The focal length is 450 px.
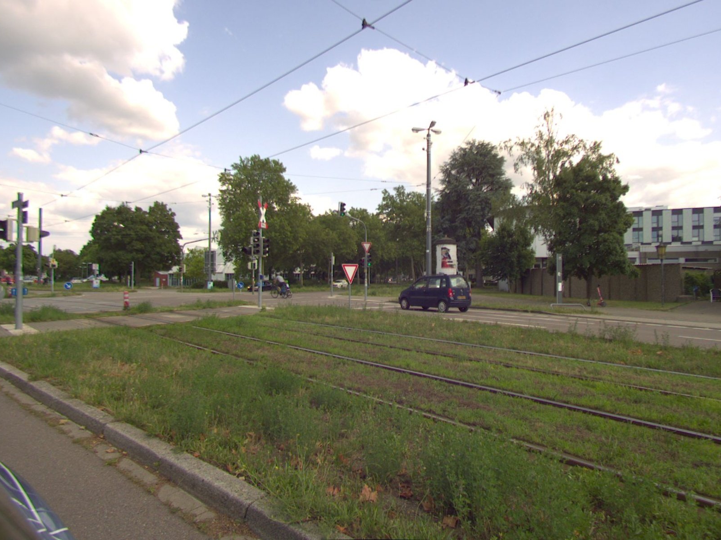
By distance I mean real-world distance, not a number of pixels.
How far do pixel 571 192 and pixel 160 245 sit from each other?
193 ft

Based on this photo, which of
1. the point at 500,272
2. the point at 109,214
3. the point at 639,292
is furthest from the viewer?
the point at 109,214

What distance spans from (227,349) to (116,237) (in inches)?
2529

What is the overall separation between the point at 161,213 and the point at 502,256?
2117 inches

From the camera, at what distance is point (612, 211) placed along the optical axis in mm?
24373

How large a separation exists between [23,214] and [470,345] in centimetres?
1250

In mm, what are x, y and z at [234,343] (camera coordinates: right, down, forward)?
(-2869, 1627, 10419)

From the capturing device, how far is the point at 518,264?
39.7 m

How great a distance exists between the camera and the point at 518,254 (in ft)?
130

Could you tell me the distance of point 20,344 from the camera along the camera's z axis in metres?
9.61

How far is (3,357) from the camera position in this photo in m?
7.70

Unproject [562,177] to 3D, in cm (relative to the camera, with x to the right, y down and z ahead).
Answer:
(1212, -539, 2650)

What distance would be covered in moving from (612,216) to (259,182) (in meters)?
48.7

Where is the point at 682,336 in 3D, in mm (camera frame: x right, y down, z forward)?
(8262, 1666, 11223)

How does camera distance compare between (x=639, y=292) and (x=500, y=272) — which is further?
(x=500, y=272)

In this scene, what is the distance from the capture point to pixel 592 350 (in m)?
8.67

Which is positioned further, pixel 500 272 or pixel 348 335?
pixel 500 272

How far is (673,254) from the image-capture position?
1902 inches

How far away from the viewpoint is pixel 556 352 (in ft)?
29.0

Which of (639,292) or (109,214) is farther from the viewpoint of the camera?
(109,214)

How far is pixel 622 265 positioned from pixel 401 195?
33.7 metres

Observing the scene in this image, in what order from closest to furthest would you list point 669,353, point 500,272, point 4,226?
1. point 669,353
2. point 4,226
3. point 500,272

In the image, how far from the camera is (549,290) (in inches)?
1458
